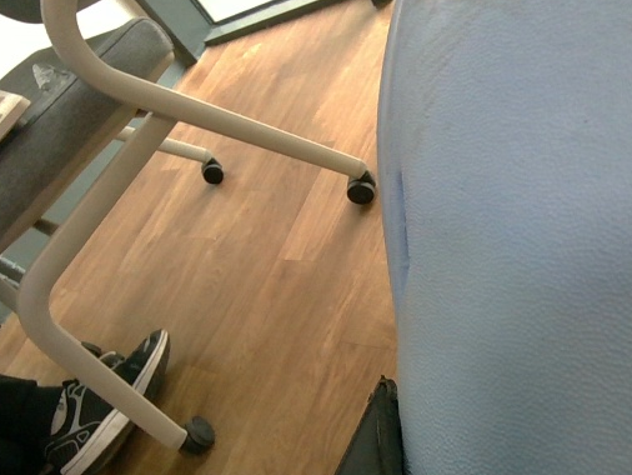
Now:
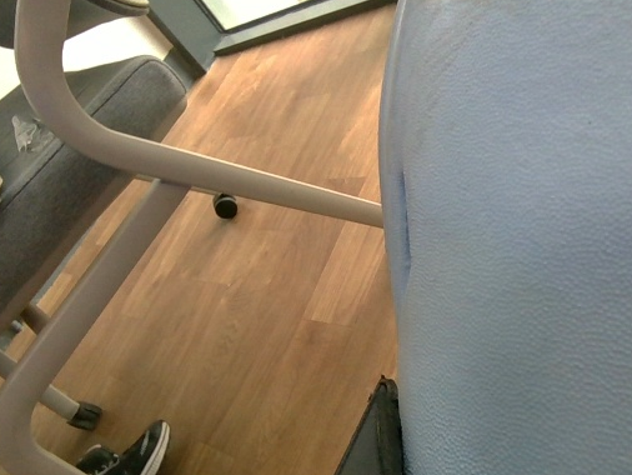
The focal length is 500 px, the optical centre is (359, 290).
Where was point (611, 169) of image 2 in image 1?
moved
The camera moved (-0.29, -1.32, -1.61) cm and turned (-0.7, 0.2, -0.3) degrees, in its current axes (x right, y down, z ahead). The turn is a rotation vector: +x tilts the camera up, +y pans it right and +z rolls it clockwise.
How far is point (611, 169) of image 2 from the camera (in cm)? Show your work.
Match in image 1: it moved, so can't triangulate
Depth ≈ 6.0 cm
